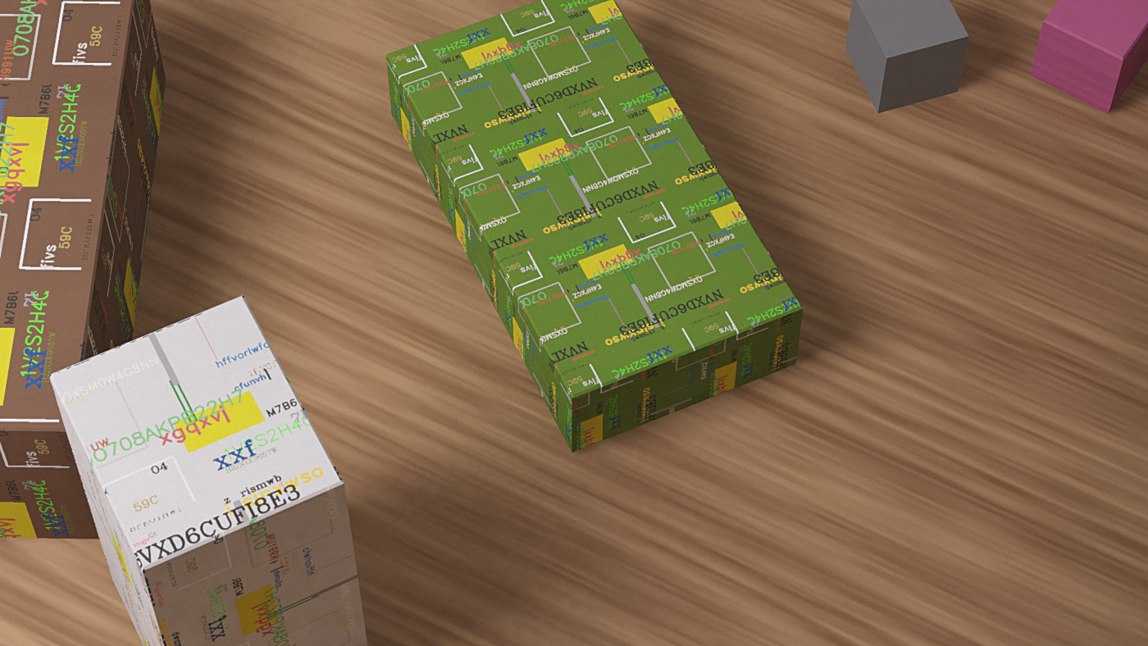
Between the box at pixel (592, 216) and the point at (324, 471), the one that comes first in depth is the point at (324, 471).
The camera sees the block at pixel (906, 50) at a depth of 39.0 inches.
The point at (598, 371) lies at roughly 35.7 inches from the camera.
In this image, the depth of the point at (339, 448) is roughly 36.7 inches.
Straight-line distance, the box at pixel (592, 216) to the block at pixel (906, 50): 5.7 inches.
